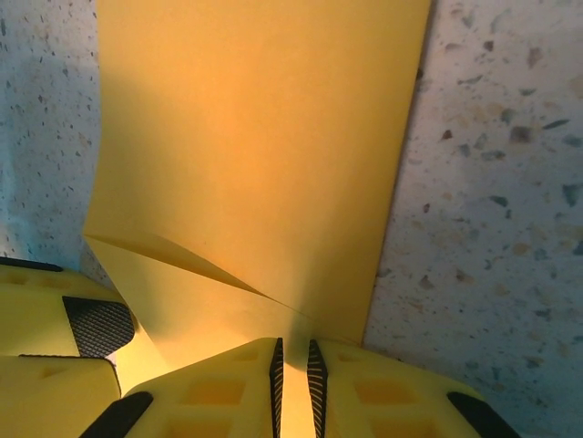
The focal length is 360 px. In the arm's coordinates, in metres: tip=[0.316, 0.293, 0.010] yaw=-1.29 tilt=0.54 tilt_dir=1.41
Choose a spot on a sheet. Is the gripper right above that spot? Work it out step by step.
Sheet: at (256, 137)
Where the gripper would land: (301, 351)
Error right in the picture ≈ -0.011 m
Error up in the picture ≈ 0.055 m
Picture right, in the arm's axes = (cos(yaw), sin(yaw)) = (cos(-1.29), sin(-1.29)) = (0.277, -0.961)
Picture up, in the arm's axes = (-sin(yaw), cos(yaw)) = (0.961, 0.277)
Move = error right × picture right + error up × picture up = -0.011 × (0.277, -0.961) + 0.055 × (0.961, 0.277) = (0.050, 0.026) m
New position = tip + move = (0.316, 0.293) + (0.050, 0.026) = (0.366, 0.319) m
Distance to move = √(0.050² + 0.026²) = 0.056 m
Lined up (within 0.02 m)? 0.056 ≥ 0.02, so no
